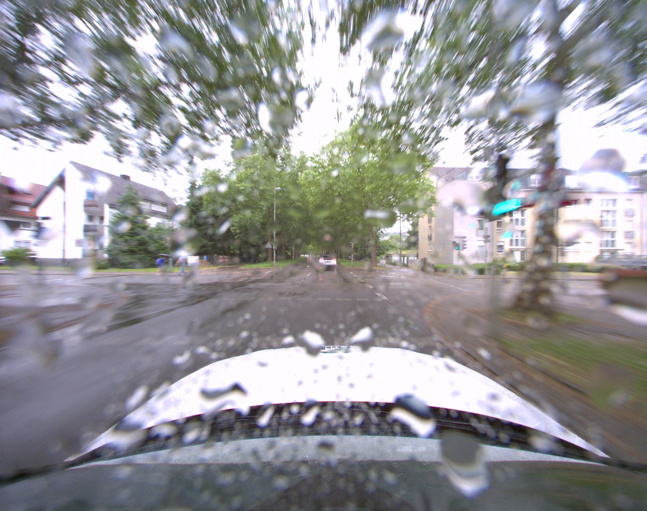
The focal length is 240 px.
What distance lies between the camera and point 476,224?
14.8ft

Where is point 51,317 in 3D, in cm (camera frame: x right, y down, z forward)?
(-668, 152, 584)

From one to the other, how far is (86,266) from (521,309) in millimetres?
33109

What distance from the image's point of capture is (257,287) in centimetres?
1097

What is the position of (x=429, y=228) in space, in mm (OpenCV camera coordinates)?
(16060, -3942, 38134)

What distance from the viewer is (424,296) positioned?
9.60m

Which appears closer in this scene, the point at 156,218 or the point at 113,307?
the point at 113,307

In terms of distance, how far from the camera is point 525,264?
1024 inches

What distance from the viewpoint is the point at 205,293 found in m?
9.85

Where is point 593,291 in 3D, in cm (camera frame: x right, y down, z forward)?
(1270, 177, 1159)

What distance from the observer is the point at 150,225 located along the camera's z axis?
29.2 metres

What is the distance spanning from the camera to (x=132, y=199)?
27.5 metres

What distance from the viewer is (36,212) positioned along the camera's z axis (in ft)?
119

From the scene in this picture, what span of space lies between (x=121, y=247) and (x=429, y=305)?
3124cm

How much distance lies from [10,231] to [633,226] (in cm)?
5617

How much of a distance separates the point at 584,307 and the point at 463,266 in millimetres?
16390

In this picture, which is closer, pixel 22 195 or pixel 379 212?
pixel 22 195

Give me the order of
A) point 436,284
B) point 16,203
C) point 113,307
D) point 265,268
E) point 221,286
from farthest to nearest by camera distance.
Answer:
point 265,268, point 436,284, point 221,286, point 113,307, point 16,203

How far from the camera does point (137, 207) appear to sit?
27.5 meters

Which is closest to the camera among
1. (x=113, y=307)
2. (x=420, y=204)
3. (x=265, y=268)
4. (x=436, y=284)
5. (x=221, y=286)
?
(x=113, y=307)

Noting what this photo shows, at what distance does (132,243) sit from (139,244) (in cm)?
79

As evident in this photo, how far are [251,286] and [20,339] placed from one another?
7557 millimetres

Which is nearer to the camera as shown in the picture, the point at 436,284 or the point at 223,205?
the point at 436,284
